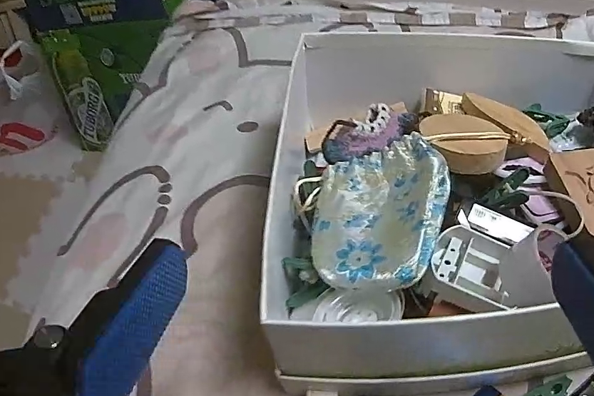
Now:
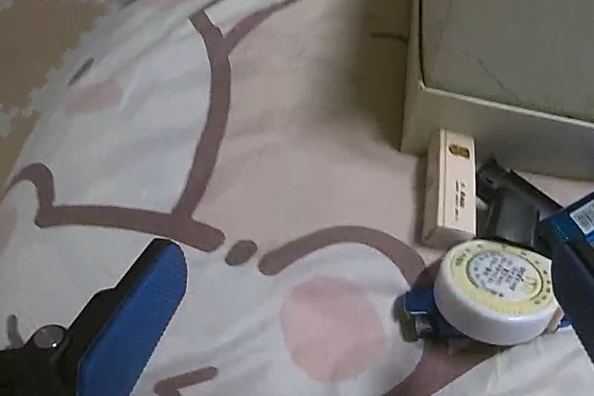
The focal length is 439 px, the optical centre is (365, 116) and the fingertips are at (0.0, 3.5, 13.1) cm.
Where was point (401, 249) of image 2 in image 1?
out of view
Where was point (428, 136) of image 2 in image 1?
[302, 390]
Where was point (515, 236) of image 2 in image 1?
out of view
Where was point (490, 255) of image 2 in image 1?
out of view
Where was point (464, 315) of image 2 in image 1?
out of view
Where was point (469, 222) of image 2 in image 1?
out of view
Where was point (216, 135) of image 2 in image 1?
out of view
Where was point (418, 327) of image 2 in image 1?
out of view
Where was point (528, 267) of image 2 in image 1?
out of view
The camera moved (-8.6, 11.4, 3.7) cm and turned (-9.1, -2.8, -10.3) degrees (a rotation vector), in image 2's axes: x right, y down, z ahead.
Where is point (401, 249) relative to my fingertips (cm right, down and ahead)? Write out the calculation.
Same point in image 1: out of view, so can't triangulate
Estimated depth ~ 18.8 cm
Right of the camera ~ 1.6 cm
Down from the camera ~ 5.9 cm
Offset = (right, down, depth) - fingertips = (1.6, 5.9, 18.8) - (0.0, 3.5, 13.1) = (1.6, 2.4, 5.7) cm
Between the fingers? no
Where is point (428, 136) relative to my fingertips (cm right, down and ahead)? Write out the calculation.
Same point in image 1: (302, 390)
Lens distortion: too large to triangulate
Estimated depth ~ 21.8 cm
Right of the camera = (x - centre x) * depth / focal length = (428 - 365) * 21.8 / 439 = 3.1 cm
Down from the camera = (y - centre y) * depth / focal length = (136 - 116) * 21.8 / 439 = 1.0 cm
Offset = (right, down, depth) - fingertips = (3.1, 1.0, 21.8) - (0.0, 3.5, 13.1) = (3.1, -2.5, 8.7) cm
Between the fingers? no
